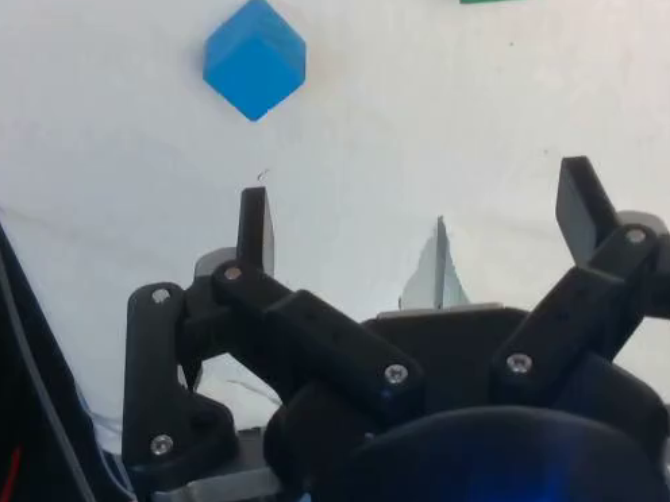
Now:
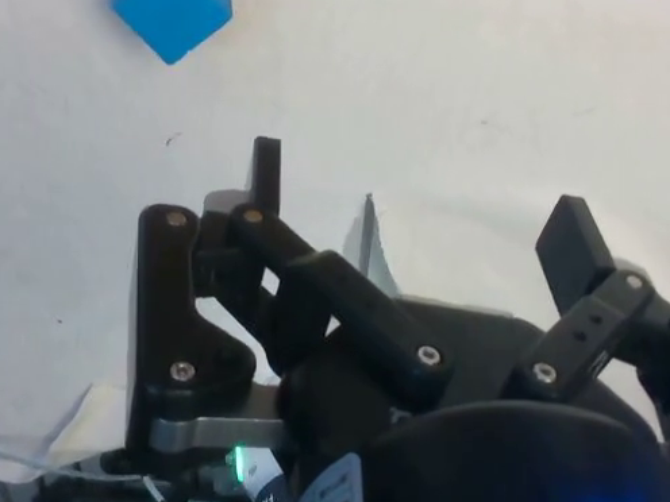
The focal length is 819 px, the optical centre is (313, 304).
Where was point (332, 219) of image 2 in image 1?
[406, 240]
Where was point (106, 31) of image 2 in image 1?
[202, 91]
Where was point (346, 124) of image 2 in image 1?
[415, 158]
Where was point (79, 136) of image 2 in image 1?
[183, 176]
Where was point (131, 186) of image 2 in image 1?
[229, 215]
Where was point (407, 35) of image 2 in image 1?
[466, 82]
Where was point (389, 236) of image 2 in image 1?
[461, 253]
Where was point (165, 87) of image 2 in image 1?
[254, 133]
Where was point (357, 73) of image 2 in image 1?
[422, 115]
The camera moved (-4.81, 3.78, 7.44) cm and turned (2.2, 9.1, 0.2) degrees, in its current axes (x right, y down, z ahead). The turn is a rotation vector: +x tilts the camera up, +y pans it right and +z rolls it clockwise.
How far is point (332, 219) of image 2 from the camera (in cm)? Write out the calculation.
Same point in image 1: (406, 240)
Lens distortion: small
Without the rotation = (406, 240) rotated by (-2.2, -9.1, -0.2) degrees = (275, 272)
Parallax in x = 275 − 332 = -57 px
Pixels from centre = 275 − 313 = -38 px
Depth = (focal length × move right − pixels from centre × move ahead) ÷ parallax = (819 × (-4.81) − (-38) × 7.44) ÷ (-57) = (-3939.39 − (-282.72)) ÷ (-57) = -3656.67 ÷ (-57) = 64.2 cm
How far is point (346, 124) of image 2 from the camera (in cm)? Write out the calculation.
Same point in image 1: (415, 158)
Lens distortion: small
Without the rotation = (415, 158) rotated by (-2.2, -9.1, -0.2) degrees = (284, 191)
Parallax in y = 191 − 124 = 67 px
Pixels from centre = 191 − 304 = -113 px
Depth = (focal length × move down − pixels from centre × move ahead) ÷ parallax = (819 × 3.78 − (-113) × 7.44) ÷ 67 = (3095.82 − (-840.72)) ÷ 67 = 3936.54 ÷ 67 = 58.8 cm
